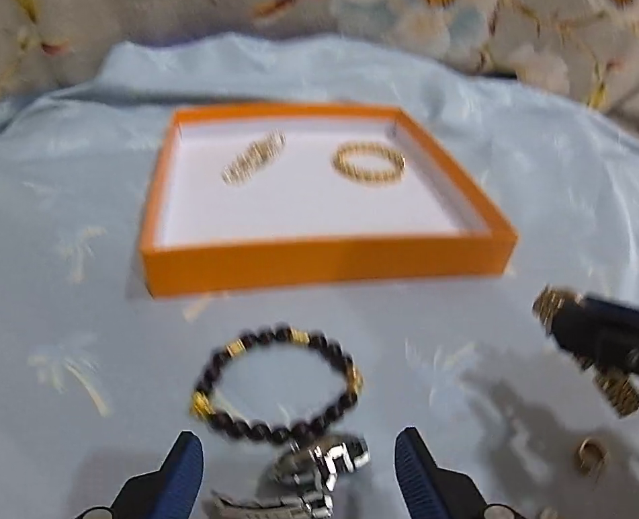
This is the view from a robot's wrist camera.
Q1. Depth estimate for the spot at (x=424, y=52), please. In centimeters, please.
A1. Its depth is about 49.2 centimeters.

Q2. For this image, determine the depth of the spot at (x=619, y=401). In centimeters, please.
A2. Its depth is about 12.6 centimeters.

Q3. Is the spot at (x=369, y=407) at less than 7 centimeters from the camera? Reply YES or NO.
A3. NO

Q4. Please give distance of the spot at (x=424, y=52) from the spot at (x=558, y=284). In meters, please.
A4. About 0.383 meters, straight-line.

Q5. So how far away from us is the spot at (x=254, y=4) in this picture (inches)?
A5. Looks like 16.2 inches.

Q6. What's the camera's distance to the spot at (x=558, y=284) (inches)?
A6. About 9.6 inches from the camera.

